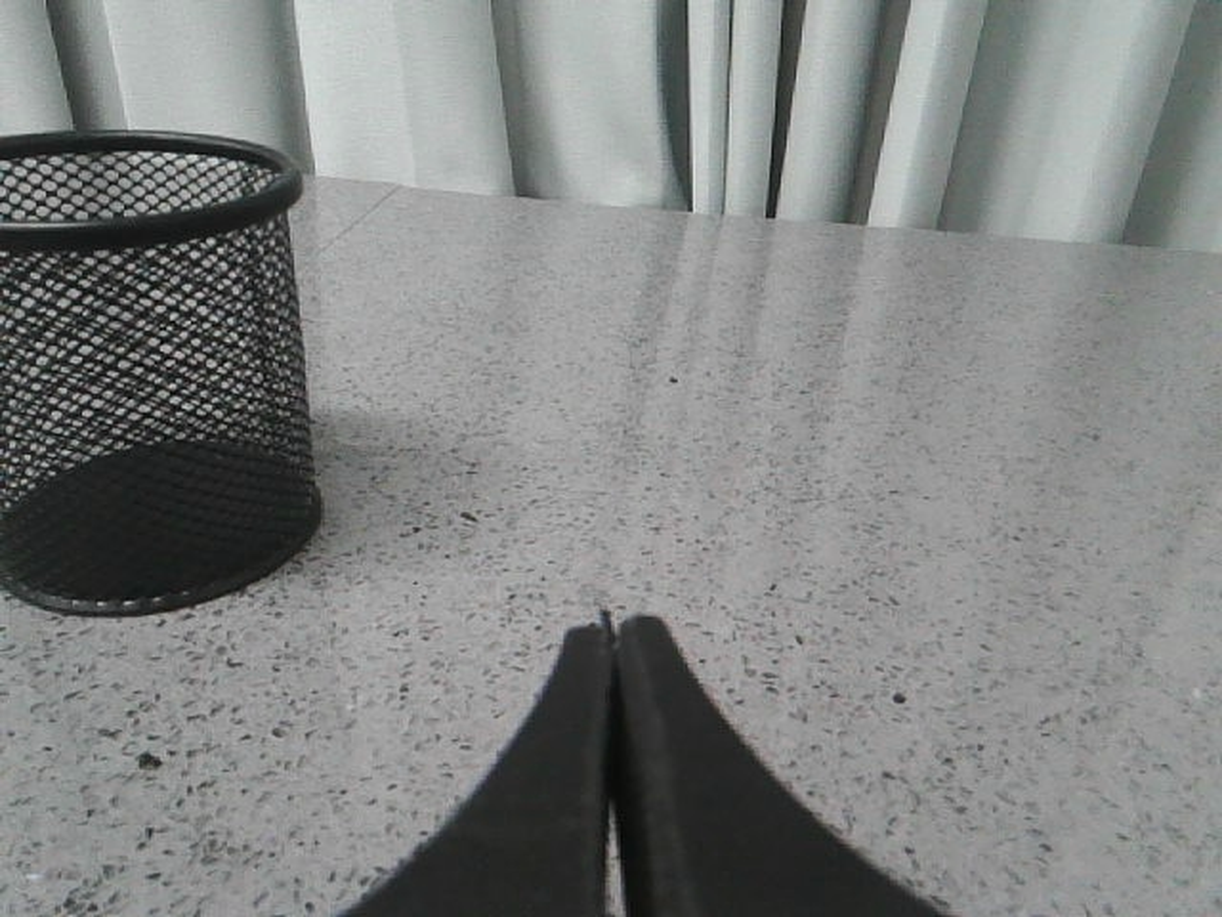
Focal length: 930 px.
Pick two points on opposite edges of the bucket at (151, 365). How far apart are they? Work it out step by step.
Actual size: about 12.5 cm
Edges: (160, 132), (160, 612)
Size in the image = 612 - 132 = 480 px
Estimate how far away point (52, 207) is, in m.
0.243
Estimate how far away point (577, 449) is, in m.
0.307
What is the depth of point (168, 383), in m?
0.203
